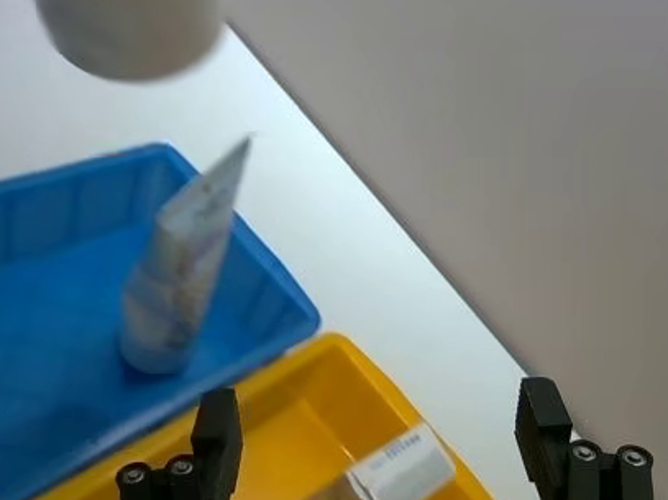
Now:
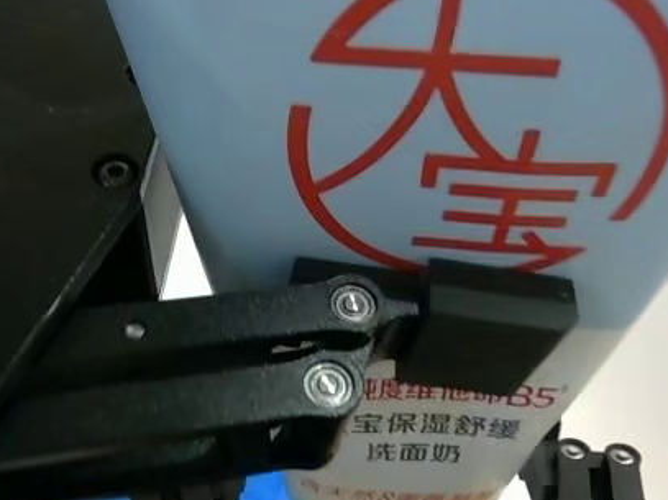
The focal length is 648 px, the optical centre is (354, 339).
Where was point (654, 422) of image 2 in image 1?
[471, 162]
